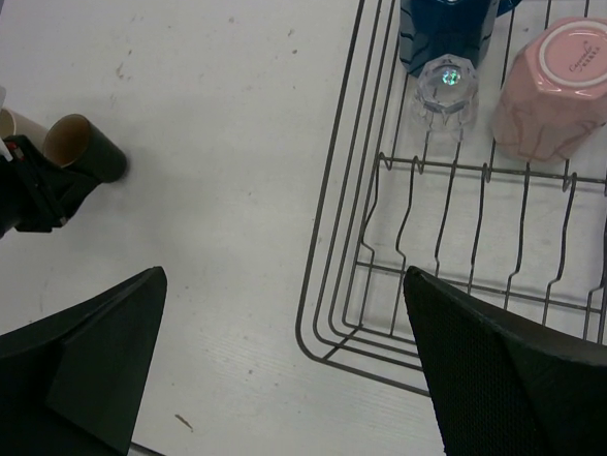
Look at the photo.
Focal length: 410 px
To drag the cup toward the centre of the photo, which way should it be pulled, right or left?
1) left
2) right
1
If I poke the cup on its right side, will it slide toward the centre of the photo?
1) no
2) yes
2
